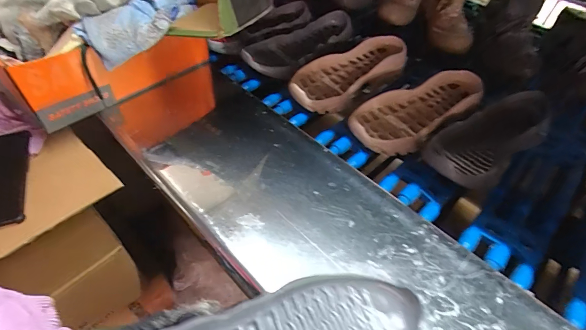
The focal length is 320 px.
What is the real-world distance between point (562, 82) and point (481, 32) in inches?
8.20

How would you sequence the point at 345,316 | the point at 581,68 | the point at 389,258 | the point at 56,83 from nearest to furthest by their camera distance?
the point at 345,316 → the point at 389,258 → the point at 56,83 → the point at 581,68

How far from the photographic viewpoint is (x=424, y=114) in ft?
1.956

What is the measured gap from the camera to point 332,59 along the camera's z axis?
0.663 meters

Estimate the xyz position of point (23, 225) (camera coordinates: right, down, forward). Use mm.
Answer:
(-380, 85, 453)

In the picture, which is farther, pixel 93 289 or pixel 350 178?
pixel 93 289

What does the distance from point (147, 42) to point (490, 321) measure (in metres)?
0.556

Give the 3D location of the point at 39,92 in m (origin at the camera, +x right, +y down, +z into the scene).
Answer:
(-0.358, -0.102, 0.453)

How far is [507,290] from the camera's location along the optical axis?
1.243 ft

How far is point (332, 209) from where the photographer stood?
43.9 cm

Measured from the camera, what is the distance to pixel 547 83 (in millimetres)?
733

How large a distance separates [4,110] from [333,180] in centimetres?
58.9

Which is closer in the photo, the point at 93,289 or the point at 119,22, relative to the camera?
the point at 119,22

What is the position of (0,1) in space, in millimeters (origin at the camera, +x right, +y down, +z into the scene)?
(-458, -256, 503)

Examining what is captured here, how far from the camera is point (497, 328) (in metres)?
0.350

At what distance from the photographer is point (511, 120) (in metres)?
0.559

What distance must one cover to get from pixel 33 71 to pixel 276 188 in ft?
1.189

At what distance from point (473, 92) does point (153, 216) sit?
829mm

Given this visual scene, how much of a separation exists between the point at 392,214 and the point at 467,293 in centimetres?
12.5

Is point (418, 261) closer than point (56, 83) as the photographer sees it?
Yes

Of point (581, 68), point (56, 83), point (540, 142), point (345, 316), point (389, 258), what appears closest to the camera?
point (345, 316)

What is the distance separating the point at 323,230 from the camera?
417 mm

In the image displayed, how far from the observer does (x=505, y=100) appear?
0.567 meters
